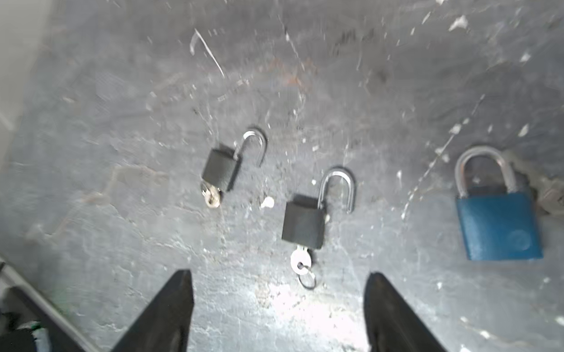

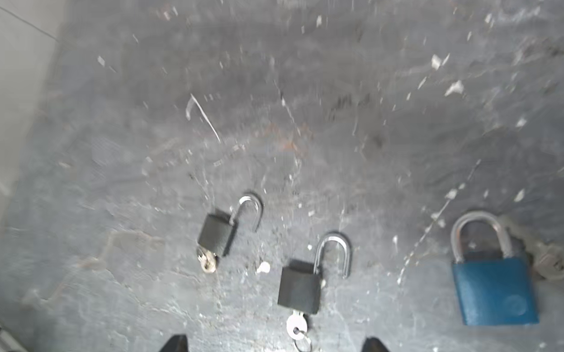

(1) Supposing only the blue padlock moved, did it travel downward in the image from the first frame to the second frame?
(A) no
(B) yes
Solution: B
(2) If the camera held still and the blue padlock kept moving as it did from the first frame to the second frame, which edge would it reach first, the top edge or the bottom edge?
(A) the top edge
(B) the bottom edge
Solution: B
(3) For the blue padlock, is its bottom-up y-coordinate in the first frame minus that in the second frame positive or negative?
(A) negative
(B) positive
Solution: B
